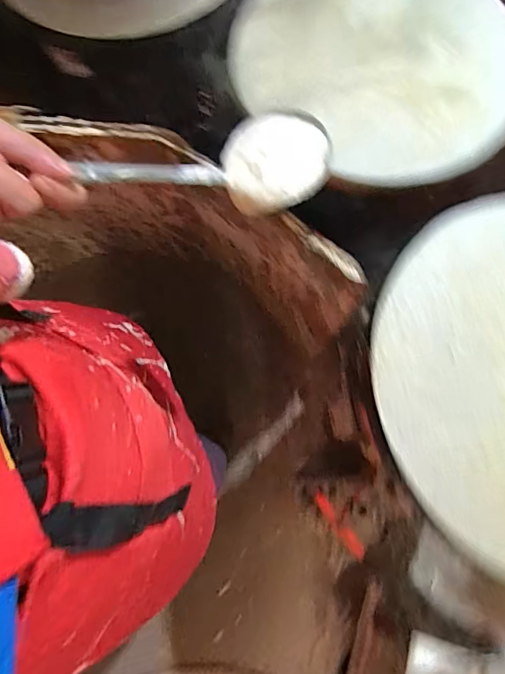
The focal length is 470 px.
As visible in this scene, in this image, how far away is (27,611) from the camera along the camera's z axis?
0.364 metres

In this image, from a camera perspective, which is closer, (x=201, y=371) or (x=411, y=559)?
(x=411, y=559)

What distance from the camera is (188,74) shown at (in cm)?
69.2

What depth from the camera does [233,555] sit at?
4.422 ft

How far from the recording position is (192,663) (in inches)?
51.48

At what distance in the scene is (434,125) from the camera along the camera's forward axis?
20.83 inches

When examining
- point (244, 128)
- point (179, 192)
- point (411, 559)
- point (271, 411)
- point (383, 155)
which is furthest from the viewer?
point (271, 411)

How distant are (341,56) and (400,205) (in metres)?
0.409

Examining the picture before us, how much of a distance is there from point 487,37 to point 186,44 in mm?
415

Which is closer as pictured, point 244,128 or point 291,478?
point 244,128

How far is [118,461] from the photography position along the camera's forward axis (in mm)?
453

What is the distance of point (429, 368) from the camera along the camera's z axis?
19.44 inches

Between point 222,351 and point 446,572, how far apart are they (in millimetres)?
771

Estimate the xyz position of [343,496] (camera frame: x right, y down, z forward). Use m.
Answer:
(0.236, 0.375, 1.260)

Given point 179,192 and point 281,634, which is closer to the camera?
point 179,192

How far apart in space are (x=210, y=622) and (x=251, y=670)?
13.7cm

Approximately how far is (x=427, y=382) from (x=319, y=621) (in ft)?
3.113

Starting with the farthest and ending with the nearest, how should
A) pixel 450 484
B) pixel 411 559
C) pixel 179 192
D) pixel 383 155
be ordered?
pixel 411 559, pixel 179 192, pixel 383 155, pixel 450 484

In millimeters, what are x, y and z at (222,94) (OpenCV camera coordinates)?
(-52, -422, 750)

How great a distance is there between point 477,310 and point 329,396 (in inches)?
34.77

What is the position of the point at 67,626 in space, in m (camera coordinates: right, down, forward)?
(-0.136, 0.208, 0.422)

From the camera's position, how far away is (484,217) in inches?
19.43

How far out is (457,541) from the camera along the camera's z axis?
463 millimetres
